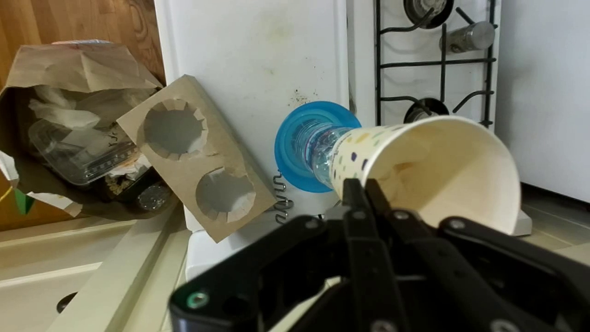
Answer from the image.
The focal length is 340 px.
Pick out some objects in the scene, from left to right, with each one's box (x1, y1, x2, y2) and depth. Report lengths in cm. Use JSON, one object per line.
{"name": "brown paper bag", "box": [0, 44, 162, 220], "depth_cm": 61.5}
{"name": "clear plastic container", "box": [28, 119, 138, 185], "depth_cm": 70.3}
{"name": "metal spring", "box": [273, 170, 294, 225], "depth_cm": 56.9}
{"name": "blue plastic bowl", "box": [275, 101, 361, 193], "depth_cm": 44.5}
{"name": "clear plastic bottle", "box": [292, 120, 353, 188], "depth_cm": 34.7}
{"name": "gas stove", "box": [375, 0, 501, 131], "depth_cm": 63.6}
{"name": "small glass jar", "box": [439, 21, 495, 53], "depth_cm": 56.2}

